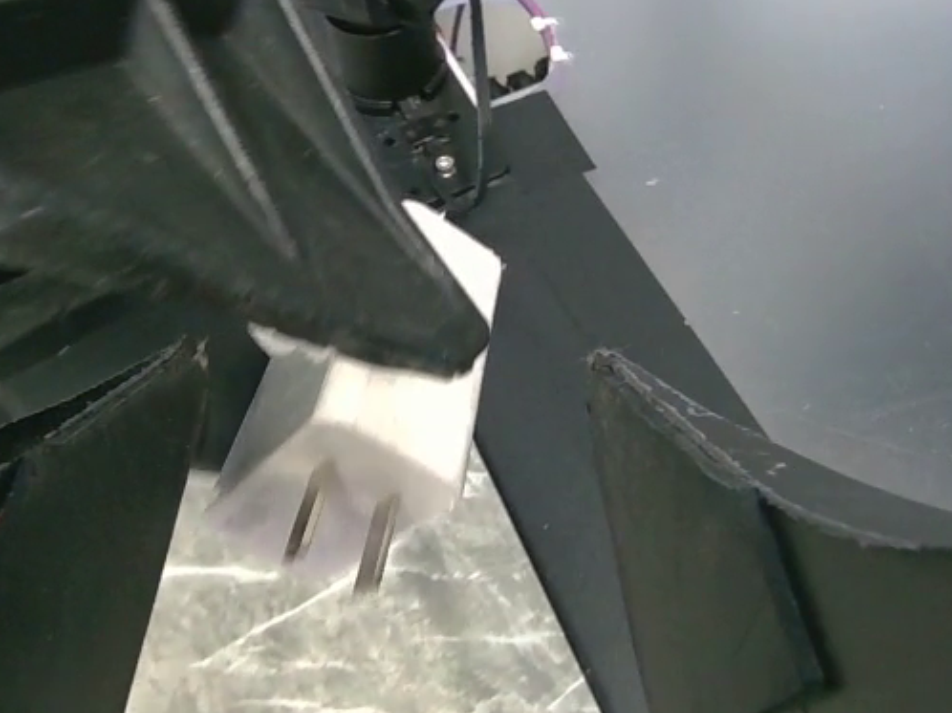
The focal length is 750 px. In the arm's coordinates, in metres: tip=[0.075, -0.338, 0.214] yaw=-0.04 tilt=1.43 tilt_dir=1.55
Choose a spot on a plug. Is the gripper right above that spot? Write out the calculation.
Plug: at (366, 423)
Going straight down, the gripper lands at: (394, 365)
Offset right in the picture ~ 0.001 m
Offset up in the picture ~ -0.022 m
Picture right, in the arm's axes = (cos(yaw), sin(yaw)) = (cos(-0.04), sin(-0.04)) = (0.999, -0.040)
Picture up, in the arm's axes = (-sin(yaw), cos(yaw)) = (0.040, 0.999)
Move = offset right * picture right + offset up * picture up = 0.001 * (0.999, -0.040) + (-0.022) * (0.040, 0.999) = (0.000, -0.022) m
Target = tip + move = (0.075, -0.338) + (0.000, -0.022) = (0.075, -0.360) m
Length of the move = sqrt(0.000**2 + (-0.022)**2) = 0.022 m
Lined up (within 0.02 m)? 0.022 >= 0.02, so no
